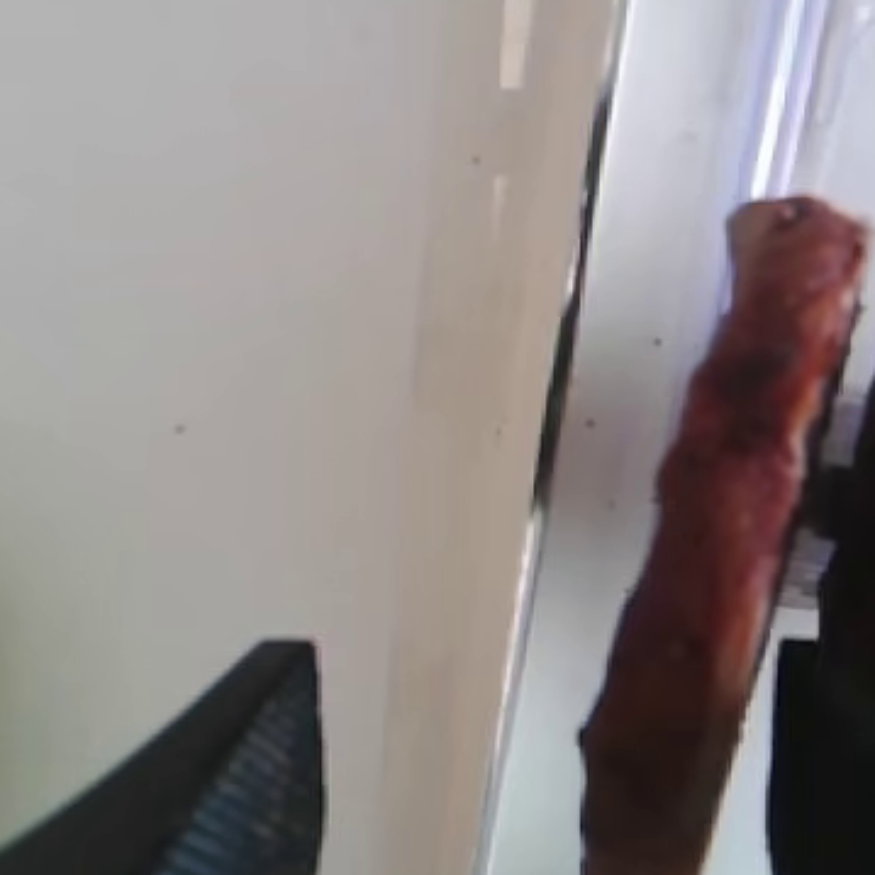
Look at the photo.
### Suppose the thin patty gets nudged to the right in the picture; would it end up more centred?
no

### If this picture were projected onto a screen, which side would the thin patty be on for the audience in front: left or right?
right

